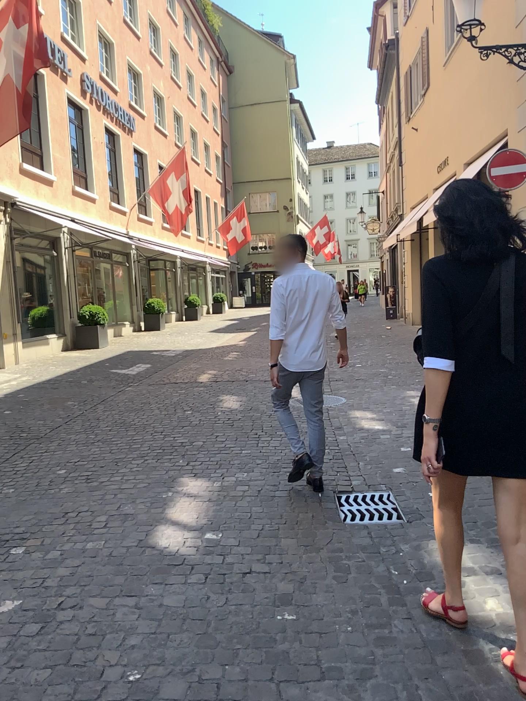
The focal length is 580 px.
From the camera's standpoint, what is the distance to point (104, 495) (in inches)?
158

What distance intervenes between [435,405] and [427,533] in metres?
1.66

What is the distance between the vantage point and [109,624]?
2.41 meters

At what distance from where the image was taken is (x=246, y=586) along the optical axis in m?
2.69

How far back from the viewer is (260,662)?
213cm

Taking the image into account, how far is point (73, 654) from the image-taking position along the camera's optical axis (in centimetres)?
223

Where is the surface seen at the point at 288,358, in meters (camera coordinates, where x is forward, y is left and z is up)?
(3.84, -0.15, -0.07)

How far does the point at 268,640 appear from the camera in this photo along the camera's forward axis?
2260mm

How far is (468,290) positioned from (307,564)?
66.2 inches

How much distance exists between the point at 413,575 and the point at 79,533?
1.87 metres

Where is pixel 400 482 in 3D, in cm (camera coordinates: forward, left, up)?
(418, -97, -95)

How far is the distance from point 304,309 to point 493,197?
195 cm

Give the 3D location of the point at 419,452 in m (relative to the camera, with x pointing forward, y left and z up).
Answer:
(2.12, -0.56, -0.37)

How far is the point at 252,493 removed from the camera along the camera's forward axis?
13.1 feet

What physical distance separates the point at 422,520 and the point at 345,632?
54.3 inches

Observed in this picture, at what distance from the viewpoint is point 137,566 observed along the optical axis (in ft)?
9.53

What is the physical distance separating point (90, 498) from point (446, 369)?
9.41 ft

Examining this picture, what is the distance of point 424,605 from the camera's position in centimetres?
249
